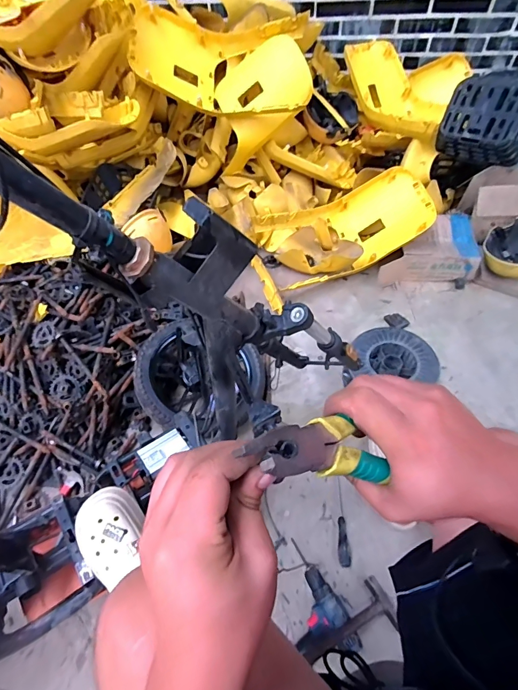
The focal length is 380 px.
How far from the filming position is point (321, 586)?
0.872 meters

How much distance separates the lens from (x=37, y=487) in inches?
42.58

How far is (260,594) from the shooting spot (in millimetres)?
190

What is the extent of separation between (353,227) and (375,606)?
1385 mm

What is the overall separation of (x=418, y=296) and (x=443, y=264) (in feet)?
0.487

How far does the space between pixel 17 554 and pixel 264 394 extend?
754mm

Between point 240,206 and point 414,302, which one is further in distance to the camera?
point 240,206

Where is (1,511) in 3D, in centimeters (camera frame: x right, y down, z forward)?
(-72.4, 47.1, 103.3)

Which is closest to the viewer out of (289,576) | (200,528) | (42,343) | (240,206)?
(200,528)

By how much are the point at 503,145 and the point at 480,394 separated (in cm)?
99.3

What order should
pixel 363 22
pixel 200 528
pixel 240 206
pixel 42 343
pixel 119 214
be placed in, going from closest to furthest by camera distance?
1. pixel 200 528
2. pixel 42 343
3. pixel 119 214
4. pixel 240 206
5. pixel 363 22

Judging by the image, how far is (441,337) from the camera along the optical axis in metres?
1.376

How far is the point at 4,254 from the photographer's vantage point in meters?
1.446

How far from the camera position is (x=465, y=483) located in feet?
0.788

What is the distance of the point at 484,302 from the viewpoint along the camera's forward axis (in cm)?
159.4

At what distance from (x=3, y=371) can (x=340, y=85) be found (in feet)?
6.303

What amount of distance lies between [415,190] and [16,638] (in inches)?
70.08

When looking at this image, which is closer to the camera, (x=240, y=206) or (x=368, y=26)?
(x=240, y=206)

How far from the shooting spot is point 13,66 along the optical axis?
1432 millimetres

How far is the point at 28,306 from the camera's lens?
1.315m

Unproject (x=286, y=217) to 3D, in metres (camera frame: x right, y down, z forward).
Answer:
(0.111, -0.514, 1.598)

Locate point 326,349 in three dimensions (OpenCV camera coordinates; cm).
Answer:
(13.0, 1.1, 74.4)

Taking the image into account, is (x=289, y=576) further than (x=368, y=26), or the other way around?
(x=368, y=26)
